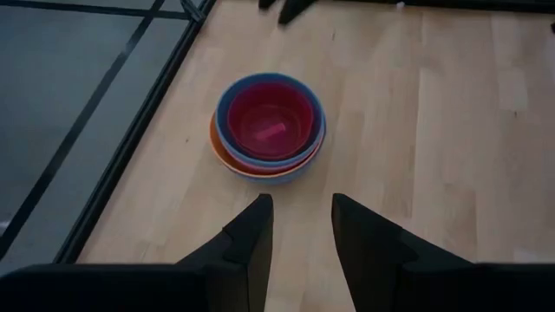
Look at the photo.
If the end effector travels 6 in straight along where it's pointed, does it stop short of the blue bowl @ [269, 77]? yes
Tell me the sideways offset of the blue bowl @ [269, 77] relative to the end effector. left 2.7 cm
